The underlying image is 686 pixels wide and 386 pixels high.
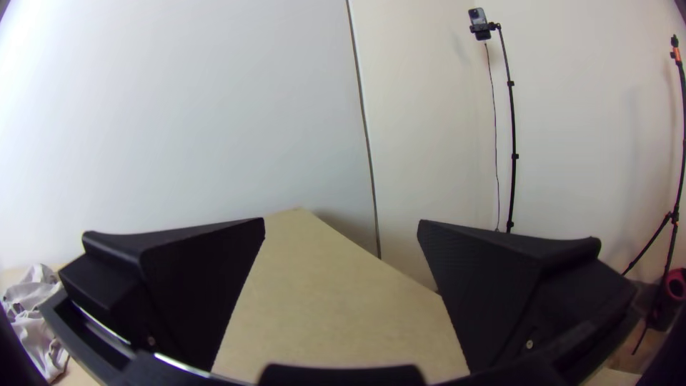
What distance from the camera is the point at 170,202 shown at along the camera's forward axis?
47.1cm

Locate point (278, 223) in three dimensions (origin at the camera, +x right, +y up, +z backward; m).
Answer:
(-0.136, -0.130, -0.506)

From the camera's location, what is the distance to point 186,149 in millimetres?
486

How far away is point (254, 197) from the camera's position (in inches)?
22.93

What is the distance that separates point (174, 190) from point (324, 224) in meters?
0.359

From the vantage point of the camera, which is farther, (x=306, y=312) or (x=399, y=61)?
(x=399, y=61)

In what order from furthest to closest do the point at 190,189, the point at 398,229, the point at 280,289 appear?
the point at 398,229 > the point at 190,189 > the point at 280,289

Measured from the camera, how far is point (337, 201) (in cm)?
70.0

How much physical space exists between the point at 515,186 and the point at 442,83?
23.23 inches

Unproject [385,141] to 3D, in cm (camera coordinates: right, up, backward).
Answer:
(13.9, 6.8, -77.3)

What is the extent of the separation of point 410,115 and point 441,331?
711 millimetres

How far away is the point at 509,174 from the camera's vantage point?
974 mm

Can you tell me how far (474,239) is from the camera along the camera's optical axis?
0.065 m

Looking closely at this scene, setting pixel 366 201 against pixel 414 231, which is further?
pixel 414 231

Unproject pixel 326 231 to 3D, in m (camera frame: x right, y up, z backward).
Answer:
(-0.028, -0.128, -0.450)

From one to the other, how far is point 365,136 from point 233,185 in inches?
15.66

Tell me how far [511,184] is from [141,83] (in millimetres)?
1376

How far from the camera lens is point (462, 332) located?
6.4 centimetres

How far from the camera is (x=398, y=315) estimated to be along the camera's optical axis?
0.220m

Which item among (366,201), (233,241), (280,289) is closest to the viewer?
(233,241)

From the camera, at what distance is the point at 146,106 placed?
0.420m

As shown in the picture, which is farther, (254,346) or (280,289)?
(280,289)

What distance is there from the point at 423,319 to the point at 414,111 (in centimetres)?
70.8
